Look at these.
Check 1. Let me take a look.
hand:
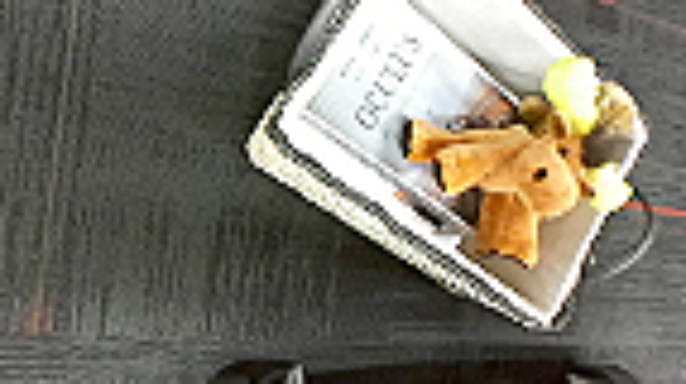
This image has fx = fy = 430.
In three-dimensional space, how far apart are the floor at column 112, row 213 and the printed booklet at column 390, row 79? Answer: 34.9 centimeters.
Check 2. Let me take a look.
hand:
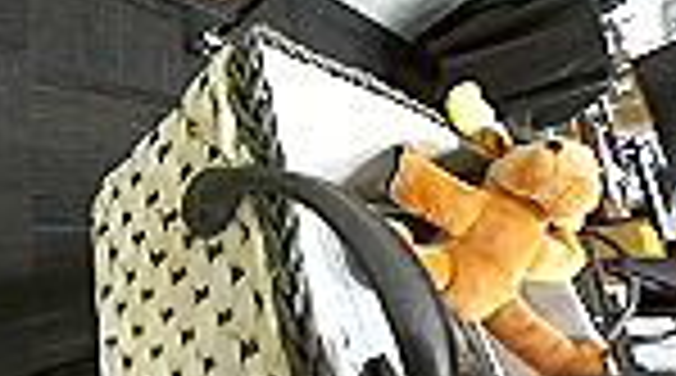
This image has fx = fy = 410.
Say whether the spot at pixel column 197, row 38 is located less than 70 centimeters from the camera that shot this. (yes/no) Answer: No.
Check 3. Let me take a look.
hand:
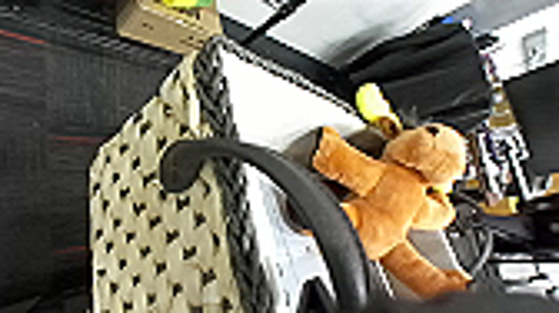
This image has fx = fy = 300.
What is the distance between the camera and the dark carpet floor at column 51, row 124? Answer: 88.3 centimeters.
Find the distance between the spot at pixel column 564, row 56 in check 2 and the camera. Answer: 138.0 centimeters.
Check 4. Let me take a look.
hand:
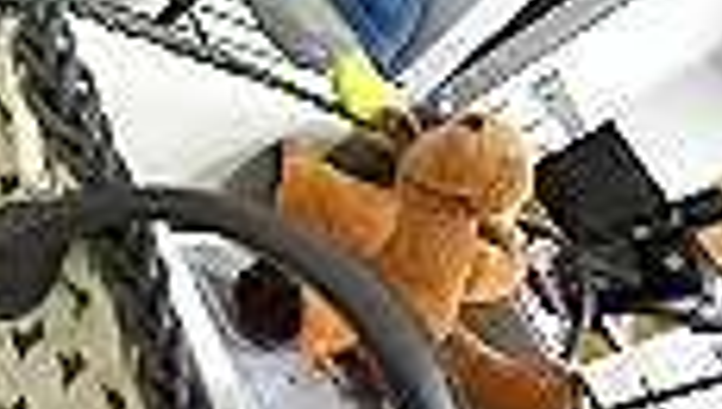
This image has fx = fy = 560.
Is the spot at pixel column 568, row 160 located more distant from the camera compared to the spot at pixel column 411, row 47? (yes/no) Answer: Yes.
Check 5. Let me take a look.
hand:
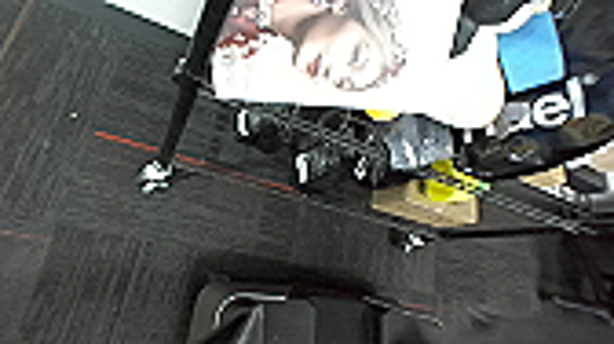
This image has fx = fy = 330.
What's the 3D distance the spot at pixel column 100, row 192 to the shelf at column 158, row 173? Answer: 15.6 centimeters.
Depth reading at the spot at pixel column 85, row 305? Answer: 75.0 centimeters.
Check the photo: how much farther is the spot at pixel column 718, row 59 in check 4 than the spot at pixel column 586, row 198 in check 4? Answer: 142.9 centimeters.
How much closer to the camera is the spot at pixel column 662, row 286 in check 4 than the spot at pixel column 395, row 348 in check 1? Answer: 17.2 centimeters.
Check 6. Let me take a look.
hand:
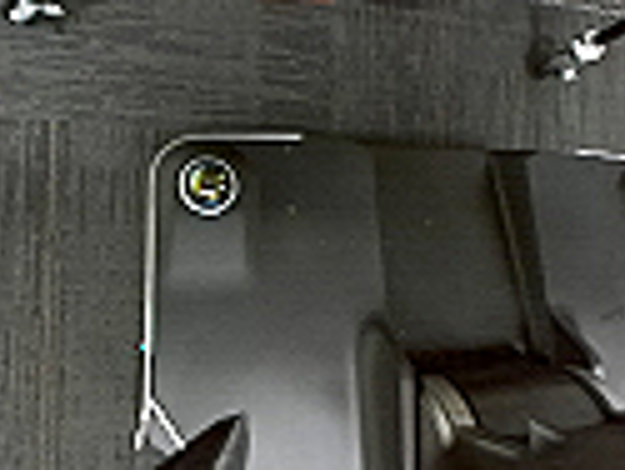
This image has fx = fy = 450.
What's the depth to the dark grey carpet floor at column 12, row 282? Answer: 60.3 centimeters.
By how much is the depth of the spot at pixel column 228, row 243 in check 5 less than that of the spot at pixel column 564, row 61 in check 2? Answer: 44.3 centimeters.
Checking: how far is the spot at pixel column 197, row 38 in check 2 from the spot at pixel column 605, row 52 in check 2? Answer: 127.1 centimeters.
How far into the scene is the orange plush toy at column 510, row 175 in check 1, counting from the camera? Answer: 42.6 centimeters.
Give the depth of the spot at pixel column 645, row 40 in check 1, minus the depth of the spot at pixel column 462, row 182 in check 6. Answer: 20.7 centimeters.
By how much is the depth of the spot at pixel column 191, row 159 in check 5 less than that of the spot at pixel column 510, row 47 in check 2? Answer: 55.9 centimeters.
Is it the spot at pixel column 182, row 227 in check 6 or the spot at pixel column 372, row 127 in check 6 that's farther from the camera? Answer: The spot at pixel column 372, row 127 in check 6.
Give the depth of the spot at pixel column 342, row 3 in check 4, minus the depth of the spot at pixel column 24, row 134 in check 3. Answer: -38.4 centimeters.
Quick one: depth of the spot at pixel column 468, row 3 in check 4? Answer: 47.8 centimeters.
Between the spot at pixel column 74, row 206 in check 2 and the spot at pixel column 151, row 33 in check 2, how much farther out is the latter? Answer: 28.2 centimeters.
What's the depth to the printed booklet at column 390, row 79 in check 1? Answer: 48.2 centimeters.
